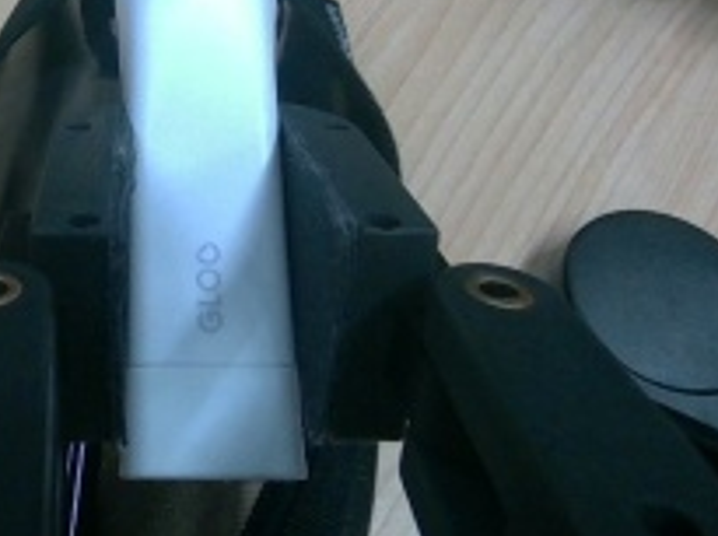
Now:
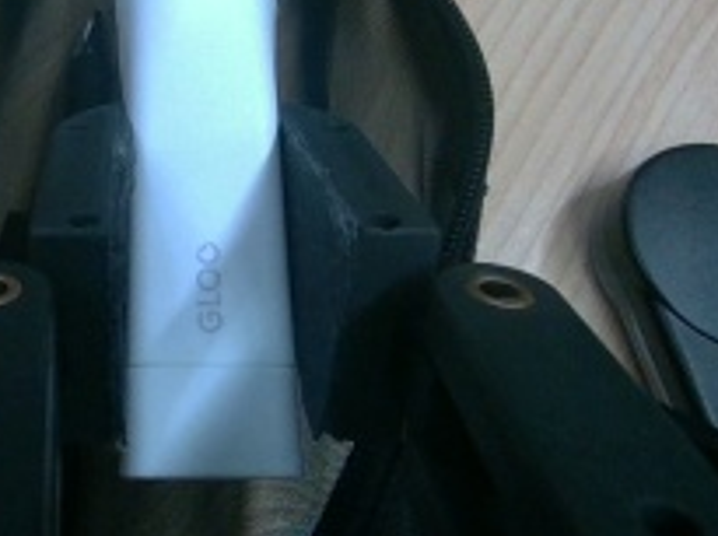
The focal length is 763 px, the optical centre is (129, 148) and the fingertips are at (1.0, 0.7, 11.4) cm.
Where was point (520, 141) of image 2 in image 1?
[482, 210]
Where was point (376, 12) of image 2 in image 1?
[333, 104]
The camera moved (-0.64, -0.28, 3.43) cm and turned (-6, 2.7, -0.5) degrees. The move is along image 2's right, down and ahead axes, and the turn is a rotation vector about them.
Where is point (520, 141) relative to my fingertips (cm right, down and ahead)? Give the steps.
Match in image 1: (482, 210)
Lens distortion: small
Corrected for the turn = (482, 210) rotated by (6, -2.7, 0.5) degrees = (438, 132)
Disparity in x = 438 − 520 = -82 px
Pixels from centre = 438 − 129 = 309 px
Depth = (focal length × move right − pixels from centre × move ahead) / disparity = (763 × (-0.64) − 309 × 3.43) / (-82) = (-488.32 − 1059.87) / (-82) = -1548.19 / (-82) = 18.9 cm
Right of the camera = (x − centre x) × depth / focal length = (520 − 129) × 18.9 / 763 = 9.7 cm
Down from the camera = (y − centre y) × depth / focal length = (141 − 148) × 18.9 / 763 = -0.2 cm
From the fingertips = (right, down, depth) − fingertips = (9.7, -0.2, 18.9) − (1.0, 0.7, 11.4) = (8.7, -0.9, 7.5) cm
Between the fingers? no
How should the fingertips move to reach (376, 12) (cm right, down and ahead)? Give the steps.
Match in image 1: (333, 104)
Lens distortion: small
Corrected for the turn = (333, 104) rotated by (6, -2.7, 0.5) degrees = (298, 26)
Disparity in x = 298 − 376 = -78 px
Pixels from centre = 298 − 129 = 169 px
Depth = (focal length × move right − pixels from centre × move ahead) / disparity = (763 × (-0.64) − 169 × 3.43) / (-78) = (-488.32 − 579.67) / (-78) = -1067.99 / (-78) = 13.7 cm
Right of the camera = (x − centre x) × depth / focal length = (376 − 129) × 13.7 / 763 = 4.4 cm
Down from the camera = (y − centre y) × depth / focal length = (12 − 148) × 13.7 / 763 = -2.4 cm
From the fingertips = (right, down, depth) − fingertips = (4.4, -2.4, 13.7) − (1.0, 0.7, 11.4) = (3.4, -3.1, 2.3) cm
Between the fingers? no
